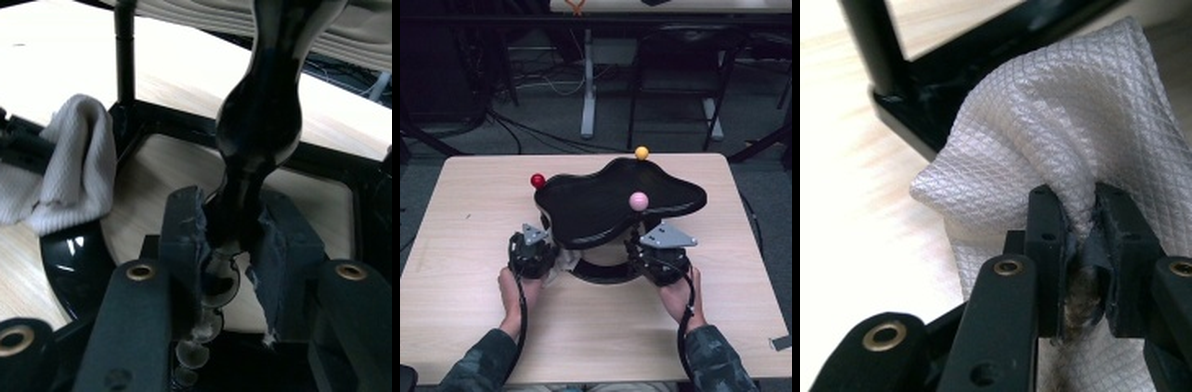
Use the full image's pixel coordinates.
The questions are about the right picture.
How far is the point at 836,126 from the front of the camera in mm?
174

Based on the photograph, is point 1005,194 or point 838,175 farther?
point 838,175

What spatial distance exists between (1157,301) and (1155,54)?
0.559ft

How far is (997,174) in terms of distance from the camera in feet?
0.320

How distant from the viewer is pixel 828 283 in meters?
0.132

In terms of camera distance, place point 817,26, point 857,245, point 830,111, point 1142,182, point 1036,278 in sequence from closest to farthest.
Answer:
1. point 1036,278
2. point 1142,182
3. point 857,245
4. point 830,111
5. point 817,26

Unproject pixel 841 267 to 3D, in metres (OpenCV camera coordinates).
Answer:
(-0.054, 0.025, 0.135)

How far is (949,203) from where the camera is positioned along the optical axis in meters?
0.099

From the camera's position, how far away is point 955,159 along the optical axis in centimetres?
10.0

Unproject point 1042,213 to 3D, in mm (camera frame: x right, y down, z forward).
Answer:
(11, 4, 83)

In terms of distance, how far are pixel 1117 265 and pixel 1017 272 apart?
0.074 feet

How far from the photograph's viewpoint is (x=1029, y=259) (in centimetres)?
7.0

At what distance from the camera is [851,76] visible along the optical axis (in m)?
0.194

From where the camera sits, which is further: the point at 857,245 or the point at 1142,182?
the point at 857,245

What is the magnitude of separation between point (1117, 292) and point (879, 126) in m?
0.137

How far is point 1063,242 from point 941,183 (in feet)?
0.126

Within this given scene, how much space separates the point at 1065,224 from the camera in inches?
3.44
